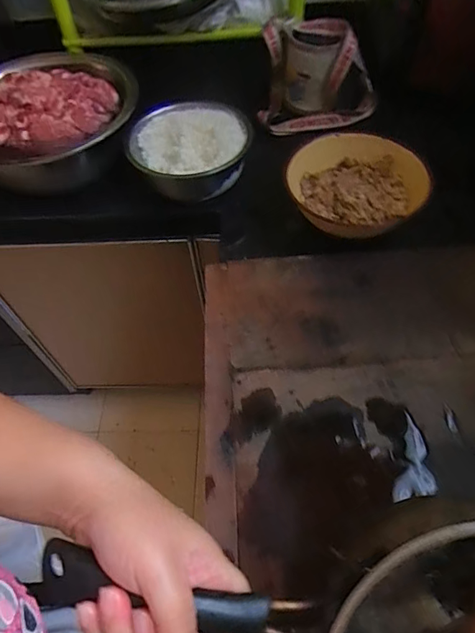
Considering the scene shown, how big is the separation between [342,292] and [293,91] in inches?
18.09

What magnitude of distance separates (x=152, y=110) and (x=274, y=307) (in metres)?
0.395

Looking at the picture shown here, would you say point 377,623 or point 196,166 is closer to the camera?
point 377,623

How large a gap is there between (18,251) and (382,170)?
2.130ft

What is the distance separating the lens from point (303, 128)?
29.09 inches

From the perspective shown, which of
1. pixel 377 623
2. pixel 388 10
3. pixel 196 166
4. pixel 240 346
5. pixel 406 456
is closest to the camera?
pixel 377 623

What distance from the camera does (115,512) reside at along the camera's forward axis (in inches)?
9.63

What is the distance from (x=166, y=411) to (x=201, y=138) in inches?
33.45

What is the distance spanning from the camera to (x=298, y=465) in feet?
1.361

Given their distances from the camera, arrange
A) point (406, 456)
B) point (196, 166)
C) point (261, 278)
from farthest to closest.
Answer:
point (196, 166), point (261, 278), point (406, 456)

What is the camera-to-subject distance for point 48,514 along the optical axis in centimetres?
26.7

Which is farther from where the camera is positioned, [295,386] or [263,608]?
[295,386]

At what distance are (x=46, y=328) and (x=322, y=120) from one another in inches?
30.05

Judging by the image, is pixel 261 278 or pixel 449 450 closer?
pixel 449 450

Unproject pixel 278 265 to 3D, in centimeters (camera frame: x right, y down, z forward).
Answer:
(5.1, -6.4, 54.6)

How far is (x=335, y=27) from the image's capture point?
68.9 cm

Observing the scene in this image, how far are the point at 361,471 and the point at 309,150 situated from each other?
416 mm

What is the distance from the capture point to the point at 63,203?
2.175 ft

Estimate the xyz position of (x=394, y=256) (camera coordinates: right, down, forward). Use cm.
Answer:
(20.1, -7.7, 55.8)

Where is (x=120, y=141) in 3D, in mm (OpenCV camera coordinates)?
(-169, -253, 629)

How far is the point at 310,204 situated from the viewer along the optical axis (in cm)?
59.6

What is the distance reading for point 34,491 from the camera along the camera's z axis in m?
0.265

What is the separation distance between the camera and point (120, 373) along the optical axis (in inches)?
47.84
